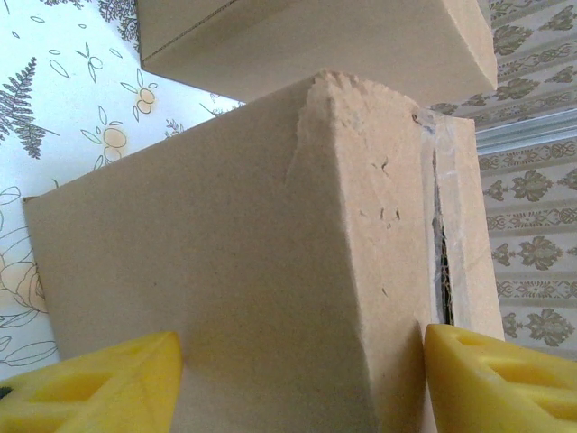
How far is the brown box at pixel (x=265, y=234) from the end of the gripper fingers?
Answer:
About 36mm.
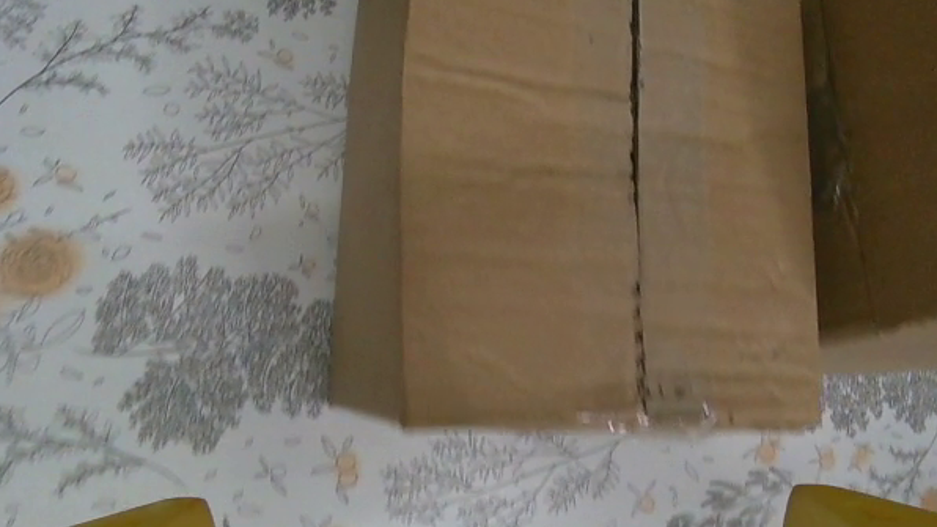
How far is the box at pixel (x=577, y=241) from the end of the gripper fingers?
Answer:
About 95mm.
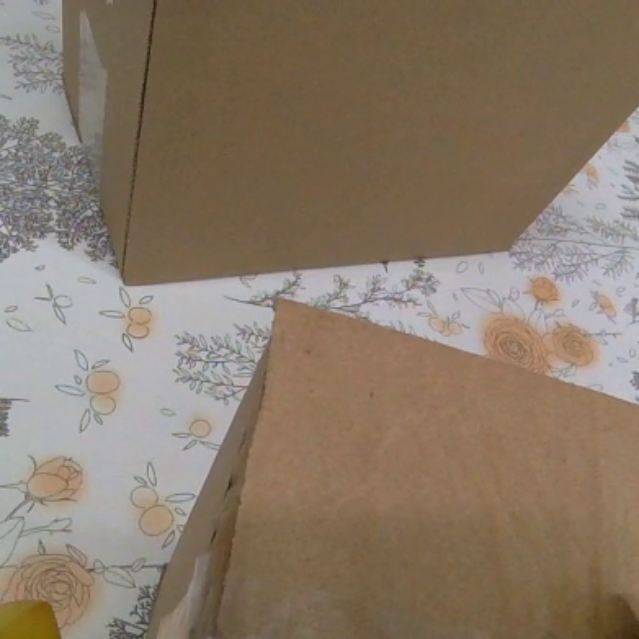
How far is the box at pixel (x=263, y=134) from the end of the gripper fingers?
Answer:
About 186mm.
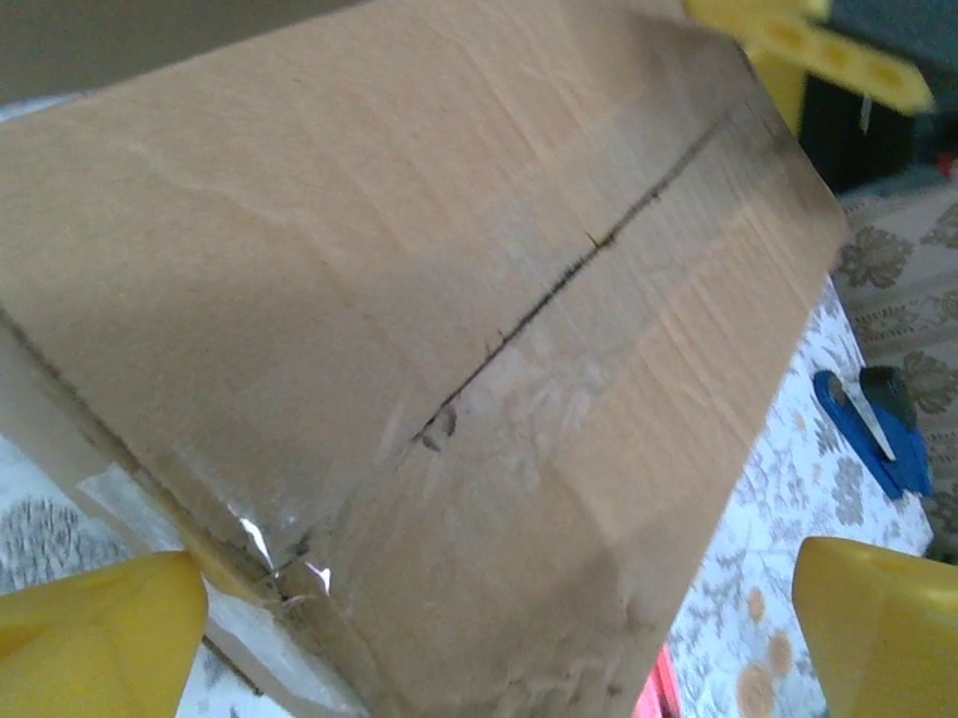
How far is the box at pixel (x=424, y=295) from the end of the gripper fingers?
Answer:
About 48mm.
